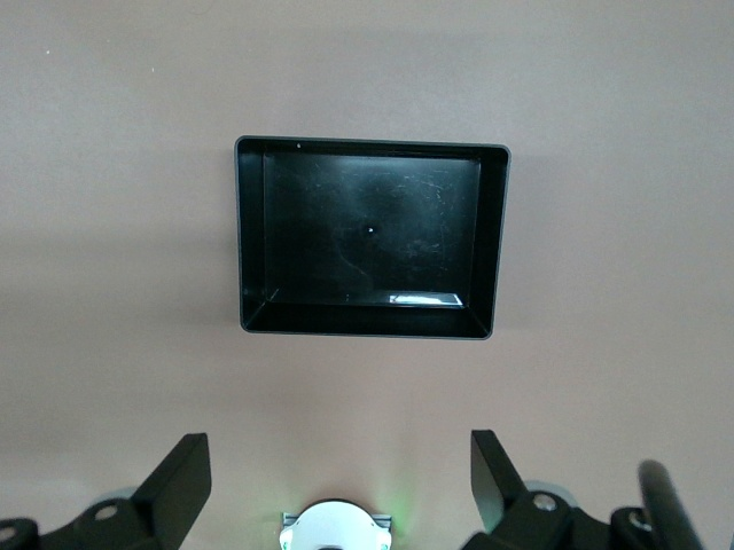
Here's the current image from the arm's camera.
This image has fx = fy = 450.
For the surface at x=123, y=419 and the surface at x=139, y=87, whose distance to the camera is larger? The surface at x=123, y=419.
i need the depth for the black box at x=371, y=238
[centimetres] Roughly 63.8 cm.
Please tell me the depth of the surface at x=166, y=204 as seen from the camera. [centimetres] Roughly 62.8 cm.
the depth at the surface at x=575, y=305? [centimetres] Roughly 65.5 cm.
Please compute the straight-line distance between the surface at x=312, y=324 and the black box at x=371, y=238. [centimetres] Roughly 15.0 cm.
Give me the difference in range between the surface at x=611, y=395 and the surface at x=312, y=324, the first being farther. [centimetres] Roughly 10.3 cm.
What's the range from the camera to the surface at x=688, y=353? [centimetres] Roughly 66.9 cm.
